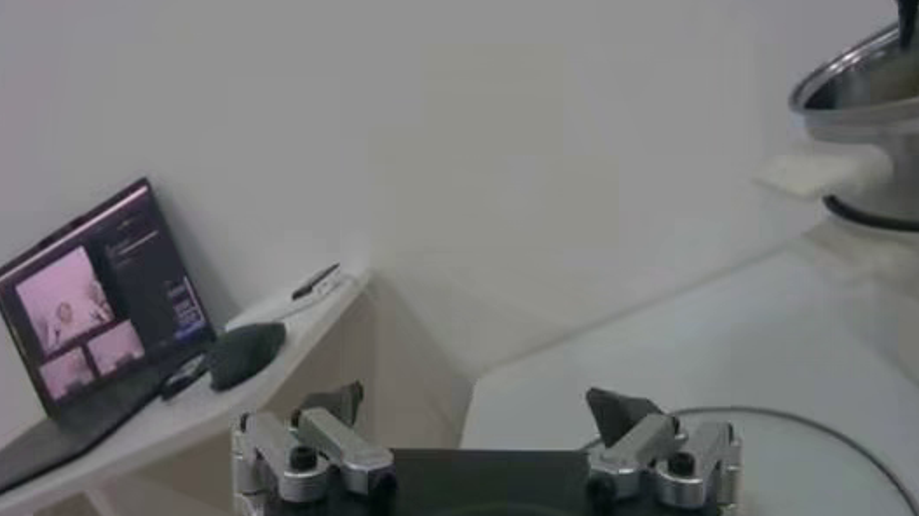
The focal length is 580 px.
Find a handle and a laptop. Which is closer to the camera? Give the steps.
Handle: at (810, 173), depth ≈ 33.4 cm
Laptop: at (100, 307), depth ≈ 84.3 cm
Depths: 33.4 < 84.3
Closer: handle
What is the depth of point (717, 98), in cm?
64.0
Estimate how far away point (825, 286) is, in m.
0.565
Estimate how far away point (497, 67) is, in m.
0.672
